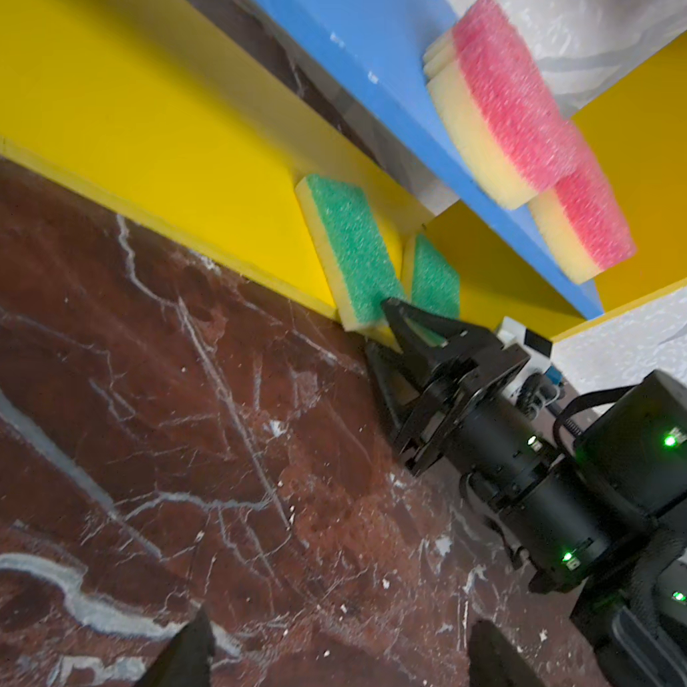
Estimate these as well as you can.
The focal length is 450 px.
* **true length of the sponge @ (x=348, y=240):** 12.0 cm.
* **farther from lens, the sponge @ (x=348, y=240) or the blue board @ (x=365, y=35):** The sponge.
